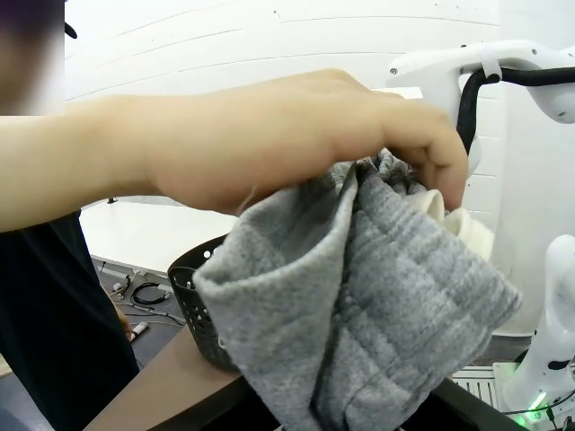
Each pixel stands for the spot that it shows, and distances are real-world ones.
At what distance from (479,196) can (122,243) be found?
1.668 meters

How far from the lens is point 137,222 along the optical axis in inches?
52.46

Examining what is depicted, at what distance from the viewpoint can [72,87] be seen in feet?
6.759

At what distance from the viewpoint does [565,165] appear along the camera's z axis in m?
1.226

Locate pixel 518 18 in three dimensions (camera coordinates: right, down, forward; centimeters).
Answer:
(117.9, -102.3, 110.3)

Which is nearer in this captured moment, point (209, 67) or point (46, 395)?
point (46, 395)

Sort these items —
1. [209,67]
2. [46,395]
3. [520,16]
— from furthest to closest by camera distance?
1. [209,67]
2. [520,16]
3. [46,395]

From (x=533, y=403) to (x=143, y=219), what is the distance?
5.025 ft

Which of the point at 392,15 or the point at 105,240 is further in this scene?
the point at 392,15

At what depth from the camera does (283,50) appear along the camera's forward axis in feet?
5.087

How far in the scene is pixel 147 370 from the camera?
1.830 ft

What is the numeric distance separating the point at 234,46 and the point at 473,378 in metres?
1.828

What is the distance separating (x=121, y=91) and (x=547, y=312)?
245.9 cm

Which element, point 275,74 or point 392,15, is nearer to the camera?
point 392,15

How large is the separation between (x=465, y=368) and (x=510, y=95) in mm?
1298

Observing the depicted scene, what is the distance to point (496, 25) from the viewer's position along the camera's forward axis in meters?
1.166

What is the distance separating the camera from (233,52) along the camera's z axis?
1627 millimetres

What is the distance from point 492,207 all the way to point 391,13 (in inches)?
44.10

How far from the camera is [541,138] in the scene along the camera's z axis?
4.077ft

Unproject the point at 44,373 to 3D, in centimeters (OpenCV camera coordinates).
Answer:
(-40.2, 25.6, 38.8)

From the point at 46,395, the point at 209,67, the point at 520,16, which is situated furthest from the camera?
the point at 209,67

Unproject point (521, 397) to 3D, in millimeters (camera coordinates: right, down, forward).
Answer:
(527, 397, 510)

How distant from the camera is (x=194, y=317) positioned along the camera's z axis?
0.512 meters
